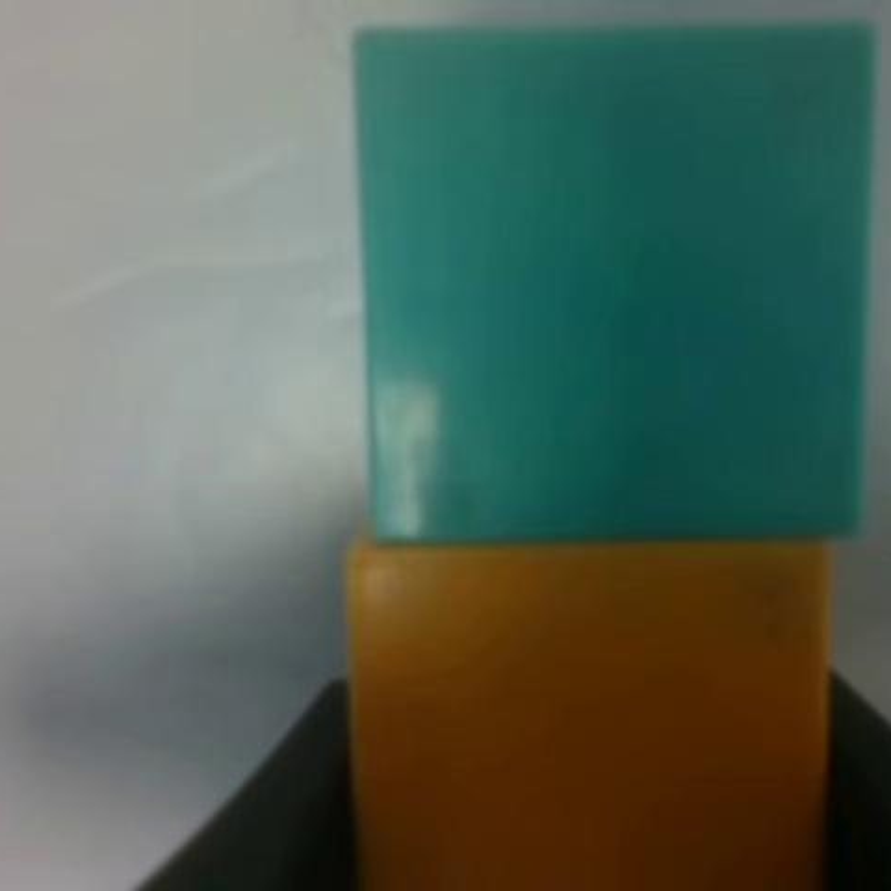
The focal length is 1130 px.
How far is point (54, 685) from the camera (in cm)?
13.4
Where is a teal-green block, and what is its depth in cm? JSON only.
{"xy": [613, 227], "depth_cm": 9.2}
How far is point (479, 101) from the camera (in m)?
0.090
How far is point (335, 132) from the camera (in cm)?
12.6
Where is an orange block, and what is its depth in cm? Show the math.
Pixel: (585, 715)
Endpoints: (353, 716), (825, 716)
Apparent size = 825 - 353 = 472 px
Actual size ≈ 4.1 cm
Depth = focal length · actual size / apparent size = 1130 · 4.1 / 472 = 9.8 cm
